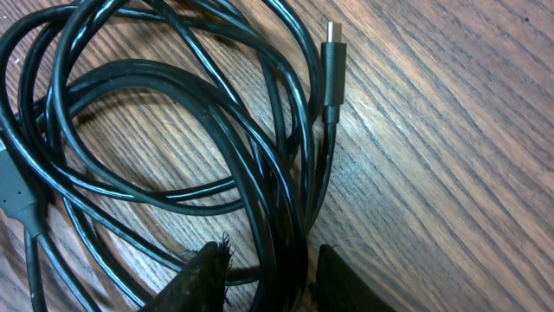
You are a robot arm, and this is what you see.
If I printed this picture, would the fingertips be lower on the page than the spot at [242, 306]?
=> no
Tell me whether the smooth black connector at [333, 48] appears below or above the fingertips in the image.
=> above
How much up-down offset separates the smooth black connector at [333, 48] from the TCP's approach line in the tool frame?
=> 6.4 centimetres up
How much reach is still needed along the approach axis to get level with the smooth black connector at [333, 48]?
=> around 4.0 centimetres
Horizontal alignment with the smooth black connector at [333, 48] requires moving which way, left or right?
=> right
